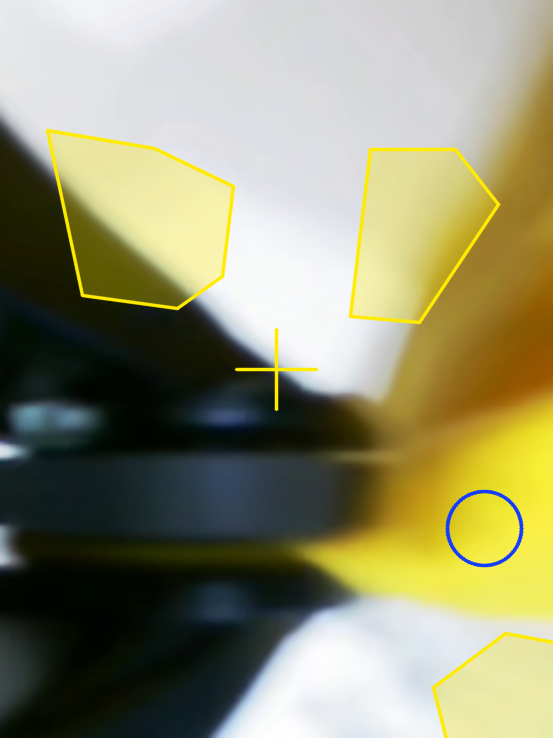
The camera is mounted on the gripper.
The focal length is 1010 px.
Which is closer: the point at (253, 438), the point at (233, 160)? the point at (253, 438)
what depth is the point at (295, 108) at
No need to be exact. approximately 15 inches
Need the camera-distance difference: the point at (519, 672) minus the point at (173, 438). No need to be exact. approximately 17 inches
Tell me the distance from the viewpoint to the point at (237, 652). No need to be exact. approximately 3 inches
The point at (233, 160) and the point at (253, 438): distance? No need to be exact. approximately 12 inches
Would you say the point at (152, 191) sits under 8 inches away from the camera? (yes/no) no
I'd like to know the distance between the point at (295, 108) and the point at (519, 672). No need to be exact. approximately 13 inches
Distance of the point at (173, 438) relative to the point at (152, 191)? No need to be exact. approximately 12 inches
